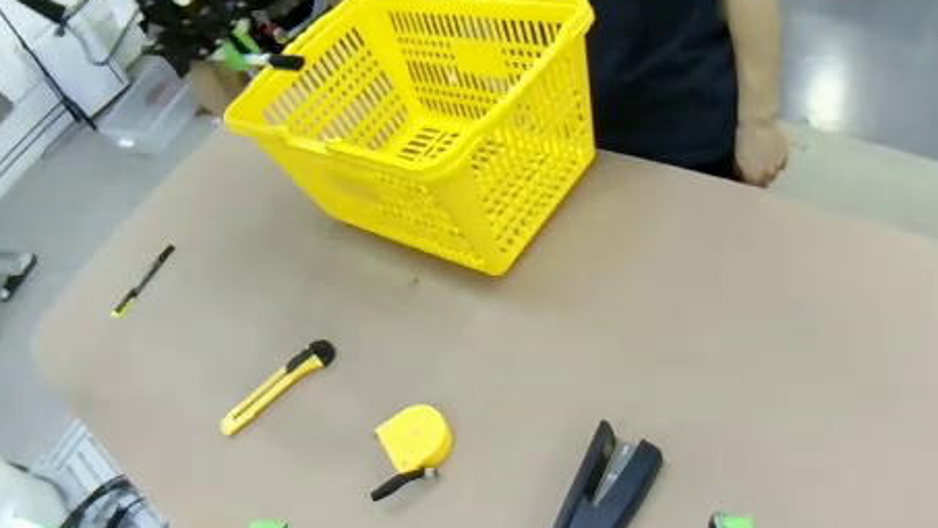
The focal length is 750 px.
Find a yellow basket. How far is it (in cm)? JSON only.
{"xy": [433, 125], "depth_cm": 94.2}
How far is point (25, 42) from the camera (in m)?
3.501
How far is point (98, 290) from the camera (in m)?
1.013
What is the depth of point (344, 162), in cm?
67.3
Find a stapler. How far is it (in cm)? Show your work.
Pixel: (618, 471)
Opposite edges: (569, 489), (628, 519)
Apparent size = sqrt((628 - 569)**2 + (519 - 489)**2) = 66 px
Actual size ~ 5.0 cm
Depth = focal length * actual size / apparent size = 750 * 5.0 / 66 = 56.8 cm
